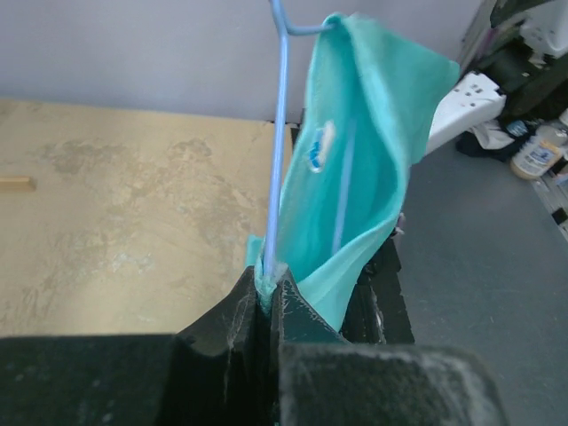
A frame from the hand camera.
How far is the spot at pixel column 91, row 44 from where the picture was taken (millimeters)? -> The distance between the lens and the spot at pixel column 91, row 44 is 637 mm.
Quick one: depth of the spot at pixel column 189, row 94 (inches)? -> From the lens, the spot at pixel column 189, row 94 is about 28.7 in away.
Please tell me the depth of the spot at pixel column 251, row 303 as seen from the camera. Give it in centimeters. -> Seen from the camera, the spot at pixel column 251, row 303 lies at a depth of 10.0 cm.
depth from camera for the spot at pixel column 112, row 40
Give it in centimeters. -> The estimated depth of the spot at pixel column 112, row 40 from the camera is 63.4 cm.
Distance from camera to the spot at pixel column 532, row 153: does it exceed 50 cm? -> Yep.
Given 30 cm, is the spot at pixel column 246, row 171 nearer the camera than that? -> Nope.
